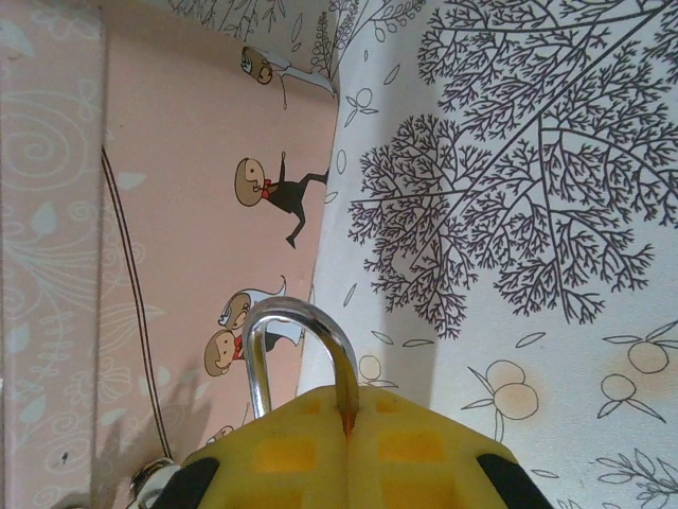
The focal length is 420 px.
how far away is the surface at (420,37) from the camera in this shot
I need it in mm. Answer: 112
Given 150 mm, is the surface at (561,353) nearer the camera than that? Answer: yes
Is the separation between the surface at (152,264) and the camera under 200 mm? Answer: yes
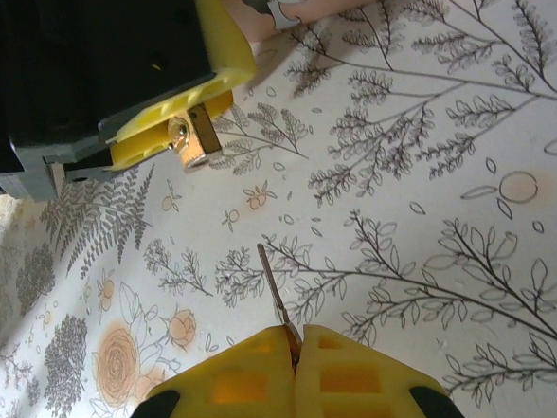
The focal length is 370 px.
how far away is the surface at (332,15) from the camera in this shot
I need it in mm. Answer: 153
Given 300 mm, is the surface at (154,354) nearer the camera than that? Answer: yes
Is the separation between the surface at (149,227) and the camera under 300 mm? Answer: yes
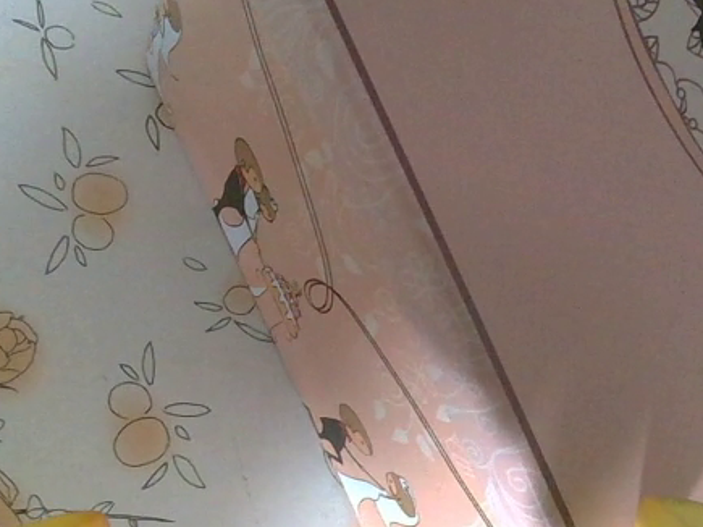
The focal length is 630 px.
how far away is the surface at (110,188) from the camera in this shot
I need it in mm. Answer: 159
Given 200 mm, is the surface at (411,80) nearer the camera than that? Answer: yes
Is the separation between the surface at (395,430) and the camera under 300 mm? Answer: yes
